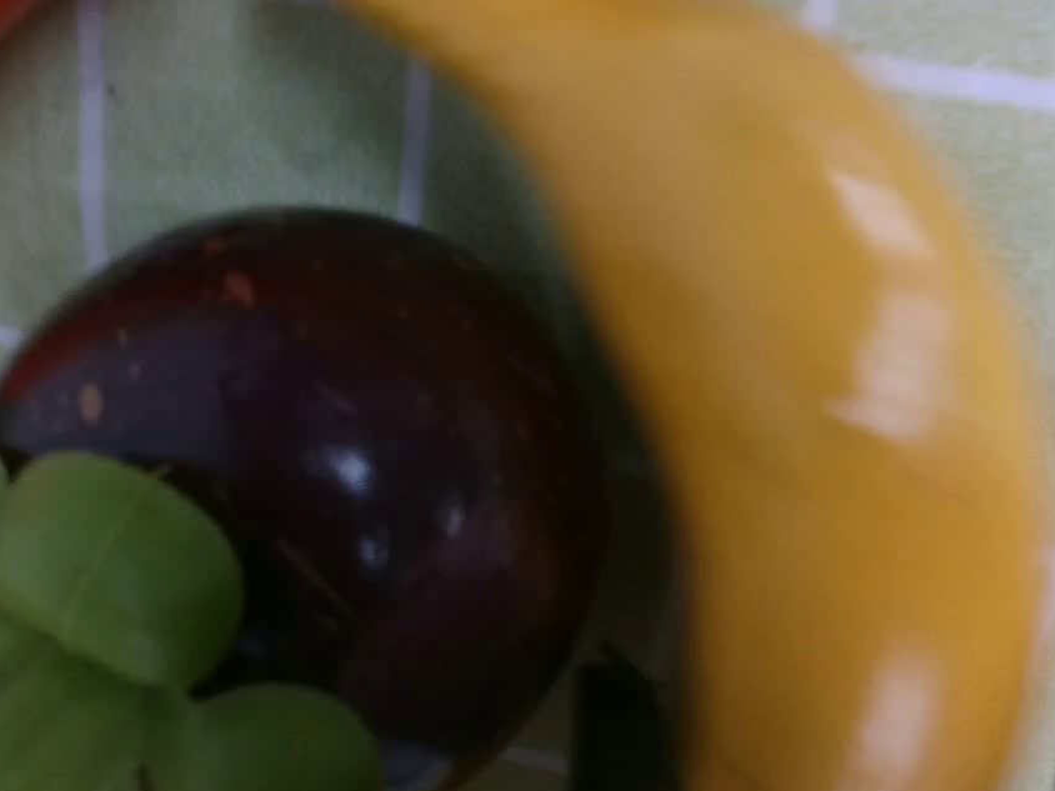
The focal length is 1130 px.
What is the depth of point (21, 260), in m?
0.146
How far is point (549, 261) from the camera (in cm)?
12.4
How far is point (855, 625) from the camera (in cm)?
9.3
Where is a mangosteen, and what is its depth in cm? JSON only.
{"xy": [316, 461], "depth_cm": 8.9}
